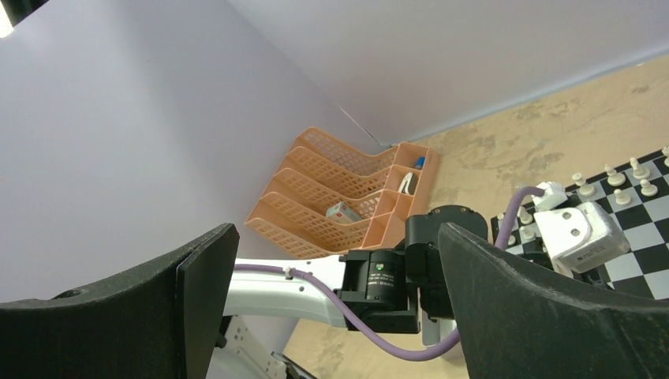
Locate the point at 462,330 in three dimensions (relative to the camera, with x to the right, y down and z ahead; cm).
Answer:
(4.3, 4.8, 12.1)

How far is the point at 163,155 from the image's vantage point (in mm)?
825

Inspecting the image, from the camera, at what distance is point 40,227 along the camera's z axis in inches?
26.84

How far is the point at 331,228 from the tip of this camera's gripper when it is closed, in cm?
73.0

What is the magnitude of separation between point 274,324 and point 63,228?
53.5 cm

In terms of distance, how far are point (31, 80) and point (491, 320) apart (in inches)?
37.64

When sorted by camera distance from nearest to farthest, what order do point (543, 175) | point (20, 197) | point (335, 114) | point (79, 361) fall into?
point (79, 361)
point (543, 175)
point (20, 197)
point (335, 114)

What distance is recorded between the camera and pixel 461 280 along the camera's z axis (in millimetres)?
121

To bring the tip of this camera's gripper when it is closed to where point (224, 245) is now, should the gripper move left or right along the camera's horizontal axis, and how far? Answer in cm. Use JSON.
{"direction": "left", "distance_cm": 4.3}

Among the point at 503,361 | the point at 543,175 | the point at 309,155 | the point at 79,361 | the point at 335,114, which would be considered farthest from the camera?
the point at 335,114

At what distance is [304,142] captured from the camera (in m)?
1.010

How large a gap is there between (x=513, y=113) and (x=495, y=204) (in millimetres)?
254

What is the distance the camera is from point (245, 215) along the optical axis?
0.917 m

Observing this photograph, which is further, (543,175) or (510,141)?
(510,141)

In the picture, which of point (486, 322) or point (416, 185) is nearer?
point (486, 322)

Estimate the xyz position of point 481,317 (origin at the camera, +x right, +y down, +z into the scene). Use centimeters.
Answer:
(4.3, 3.7, 10.4)

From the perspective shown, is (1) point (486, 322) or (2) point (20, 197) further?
(2) point (20, 197)

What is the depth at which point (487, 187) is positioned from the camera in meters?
0.690

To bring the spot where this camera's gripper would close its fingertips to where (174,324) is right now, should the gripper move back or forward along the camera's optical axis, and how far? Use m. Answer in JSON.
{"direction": "back", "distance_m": 0.057}

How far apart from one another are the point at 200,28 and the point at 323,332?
847 mm

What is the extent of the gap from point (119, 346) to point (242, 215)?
87.2 cm

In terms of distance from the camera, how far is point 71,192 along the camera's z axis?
717mm

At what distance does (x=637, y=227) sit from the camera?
42.0cm

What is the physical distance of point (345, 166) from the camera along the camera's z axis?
3.287 ft

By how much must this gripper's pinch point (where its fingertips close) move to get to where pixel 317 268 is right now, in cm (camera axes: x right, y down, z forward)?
(-2.3, 6.1, 21.1)

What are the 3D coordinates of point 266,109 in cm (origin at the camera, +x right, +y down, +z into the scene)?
(-21.6, -24.8, 98.8)

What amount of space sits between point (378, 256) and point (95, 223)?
2.239 ft
